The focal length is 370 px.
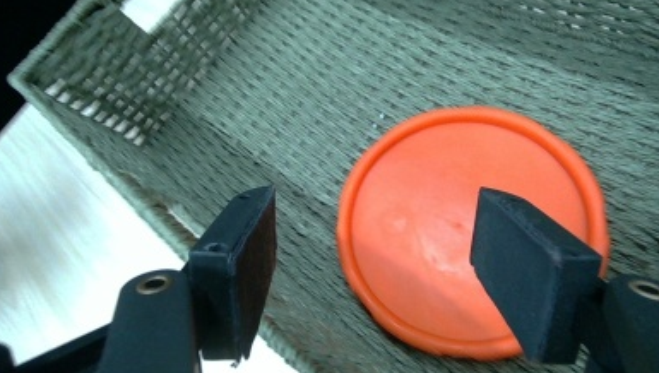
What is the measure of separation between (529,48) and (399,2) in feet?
0.372

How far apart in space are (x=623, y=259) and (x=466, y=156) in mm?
100

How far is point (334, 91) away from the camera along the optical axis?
0.303m

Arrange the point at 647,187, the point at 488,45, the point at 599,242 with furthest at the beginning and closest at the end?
the point at 488,45, the point at 647,187, the point at 599,242

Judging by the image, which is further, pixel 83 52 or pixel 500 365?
pixel 83 52

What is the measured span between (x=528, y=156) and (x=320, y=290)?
154 mm

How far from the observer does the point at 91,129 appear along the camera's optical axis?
0.869 ft

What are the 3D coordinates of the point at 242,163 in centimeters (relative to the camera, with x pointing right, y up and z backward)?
(-7.1, 1.9, -30.7)

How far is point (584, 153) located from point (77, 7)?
1.166ft

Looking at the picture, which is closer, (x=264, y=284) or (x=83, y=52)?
(x=264, y=284)

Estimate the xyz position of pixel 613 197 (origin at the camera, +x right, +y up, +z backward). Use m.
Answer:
(0.162, -0.006, -0.207)

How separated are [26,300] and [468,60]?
43.9cm

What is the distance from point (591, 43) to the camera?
0.794ft

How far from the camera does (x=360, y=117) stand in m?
0.285

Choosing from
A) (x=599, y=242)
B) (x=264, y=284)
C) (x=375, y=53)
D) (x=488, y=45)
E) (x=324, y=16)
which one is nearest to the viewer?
(x=264, y=284)

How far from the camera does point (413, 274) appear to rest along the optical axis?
0.707 feet

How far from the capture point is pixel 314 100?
305mm

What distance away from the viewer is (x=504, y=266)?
0.085 metres

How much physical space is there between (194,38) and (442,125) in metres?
0.233

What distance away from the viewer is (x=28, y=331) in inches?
13.24

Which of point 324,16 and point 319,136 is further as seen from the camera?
point 324,16

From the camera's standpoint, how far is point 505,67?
25.8cm

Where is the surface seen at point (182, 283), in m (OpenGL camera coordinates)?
(-0.026, -0.017, -0.068)
